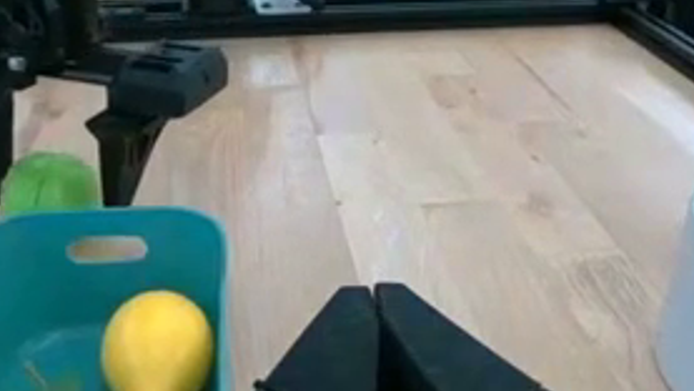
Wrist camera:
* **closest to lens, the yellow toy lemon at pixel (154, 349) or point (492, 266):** the yellow toy lemon at pixel (154, 349)
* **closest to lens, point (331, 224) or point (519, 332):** point (519, 332)
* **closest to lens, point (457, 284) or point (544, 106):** point (457, 284)
